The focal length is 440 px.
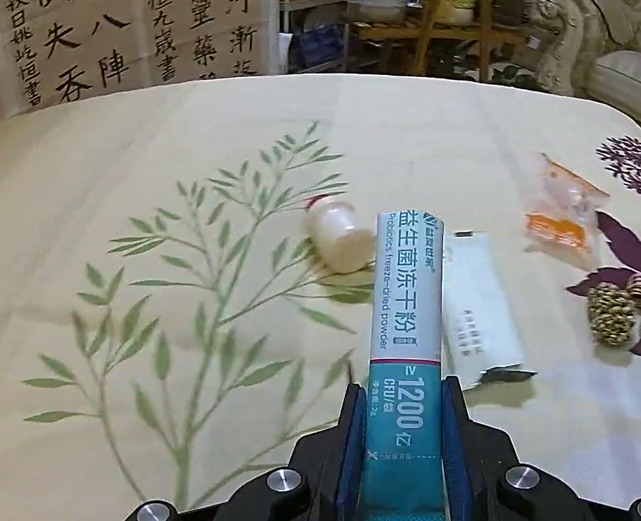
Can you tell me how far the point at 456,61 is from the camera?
1.241m

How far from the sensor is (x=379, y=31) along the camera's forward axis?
105.6 cm

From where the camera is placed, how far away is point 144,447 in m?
0.142

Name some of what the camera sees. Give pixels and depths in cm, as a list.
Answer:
- small white bottle [335,235]: 19.3 cm
- white flat packet [477,319]: 16.8 cm

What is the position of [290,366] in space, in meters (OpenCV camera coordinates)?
(-0.012, 0.041, 0.167)

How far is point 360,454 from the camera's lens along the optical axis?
9.4cm

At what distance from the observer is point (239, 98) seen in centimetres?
36.3

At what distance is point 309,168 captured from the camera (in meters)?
0.272

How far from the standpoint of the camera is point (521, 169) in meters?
0.270

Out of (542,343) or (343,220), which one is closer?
(542,343)

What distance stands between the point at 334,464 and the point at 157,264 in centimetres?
16.1

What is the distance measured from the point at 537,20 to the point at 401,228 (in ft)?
5.506

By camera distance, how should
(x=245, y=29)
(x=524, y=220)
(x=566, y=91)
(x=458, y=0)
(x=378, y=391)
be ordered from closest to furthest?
(x=378, y=391) → (x=524, y=220) → (x=245, y=29) → (x=458, y=0) → (x=566, y=91)

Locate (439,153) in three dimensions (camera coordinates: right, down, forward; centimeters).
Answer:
(7.9, -7.5, 28.4)

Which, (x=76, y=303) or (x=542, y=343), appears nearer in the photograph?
(x=542, y=343)

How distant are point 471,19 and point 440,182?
3.642 ft

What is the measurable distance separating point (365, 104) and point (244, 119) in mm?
100

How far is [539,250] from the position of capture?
0.211m
